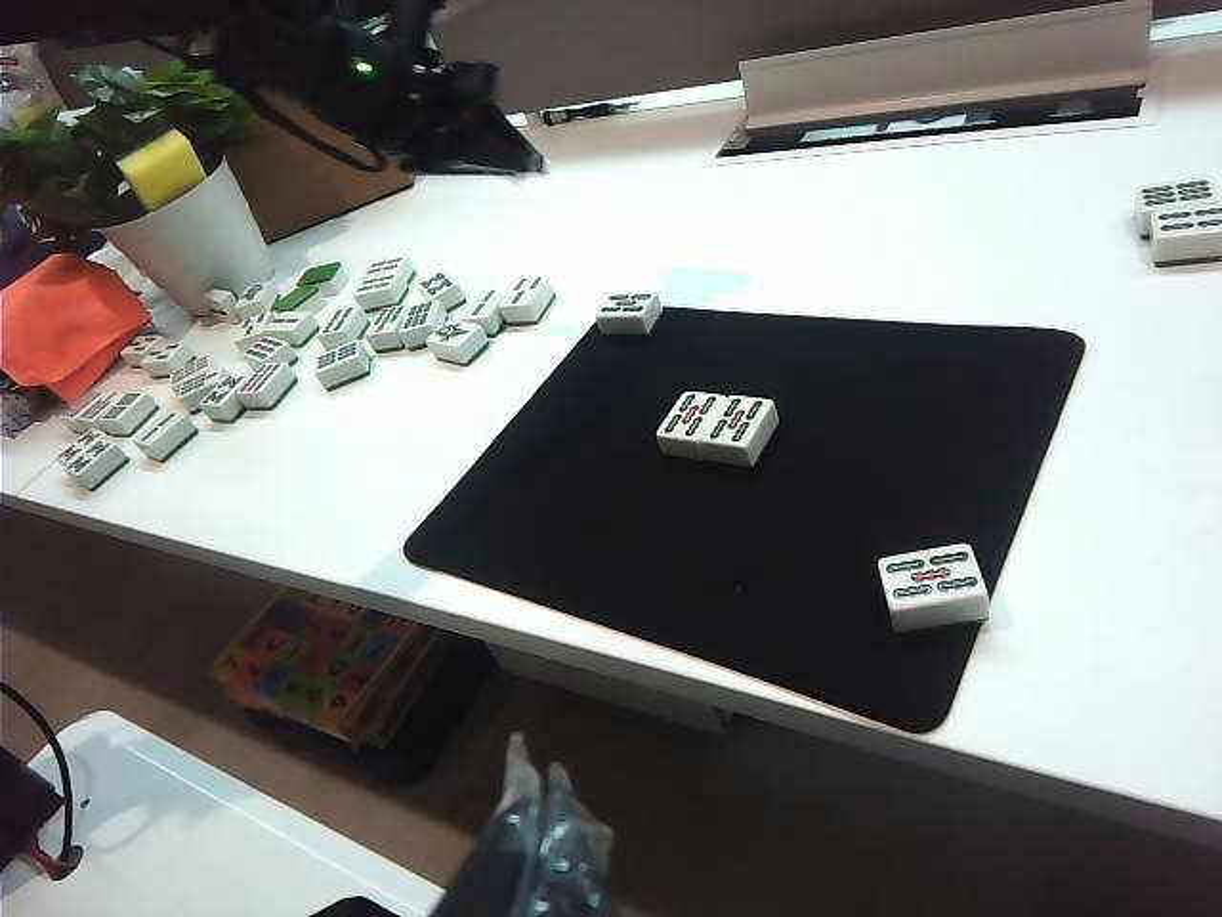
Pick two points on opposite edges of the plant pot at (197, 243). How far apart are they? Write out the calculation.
Actual span ≈ 12.9 cm
Edge pixels: (148, 275), (251, 217)
Span in pixels = √((251 − 148)² + (275 − 217)²) = 118 px
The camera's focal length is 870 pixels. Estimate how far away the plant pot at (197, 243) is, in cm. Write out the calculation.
Distance = focal length × actual span ÷ span in pixels = 870 × 12.9 ÷ 118 = 95.1 cm
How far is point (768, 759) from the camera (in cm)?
123.0
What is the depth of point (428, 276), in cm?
90.6
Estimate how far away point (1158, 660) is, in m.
0.376
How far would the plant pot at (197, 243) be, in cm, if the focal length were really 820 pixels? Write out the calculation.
Distance = focal length × actual span ÷ span in pixels = 820 × 12.9 ÷ 118 = 89.6 cm
